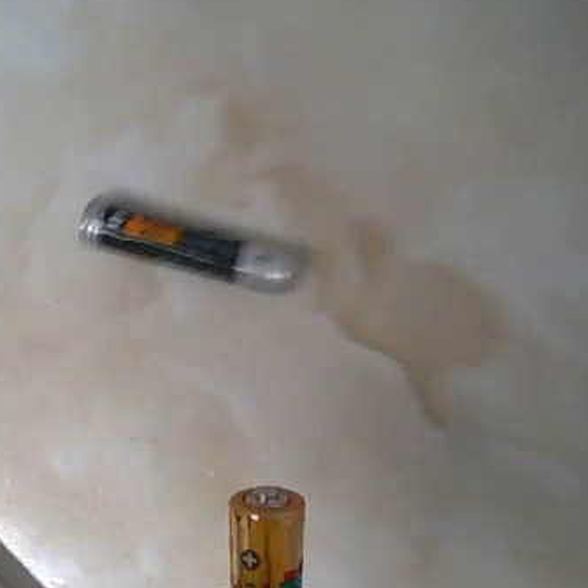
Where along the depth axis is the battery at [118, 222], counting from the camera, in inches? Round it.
6
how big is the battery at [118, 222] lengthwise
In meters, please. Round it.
0.05
